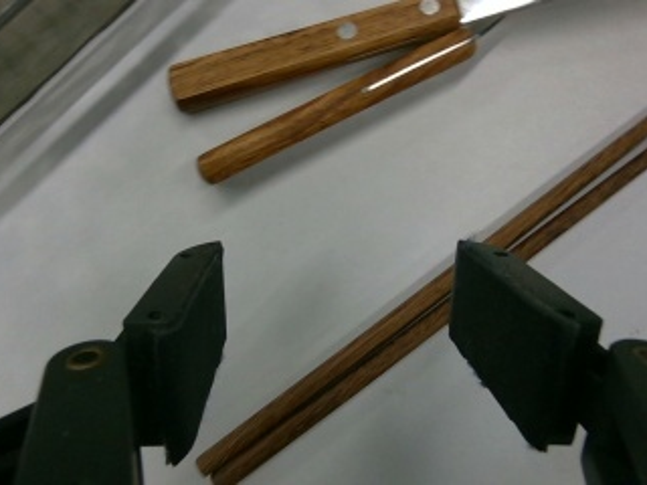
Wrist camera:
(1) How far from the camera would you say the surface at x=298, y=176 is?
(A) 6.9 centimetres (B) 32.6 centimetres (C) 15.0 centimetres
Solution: C
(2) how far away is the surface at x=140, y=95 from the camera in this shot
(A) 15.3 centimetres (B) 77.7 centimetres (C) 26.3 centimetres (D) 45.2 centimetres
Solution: A
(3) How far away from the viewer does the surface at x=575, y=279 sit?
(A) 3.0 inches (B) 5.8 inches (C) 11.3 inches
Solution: B
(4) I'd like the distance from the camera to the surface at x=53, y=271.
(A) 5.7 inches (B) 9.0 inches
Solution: A
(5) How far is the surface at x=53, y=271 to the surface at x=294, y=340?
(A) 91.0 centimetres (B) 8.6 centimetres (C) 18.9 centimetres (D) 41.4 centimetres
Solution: B
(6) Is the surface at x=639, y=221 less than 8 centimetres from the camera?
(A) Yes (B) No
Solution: B
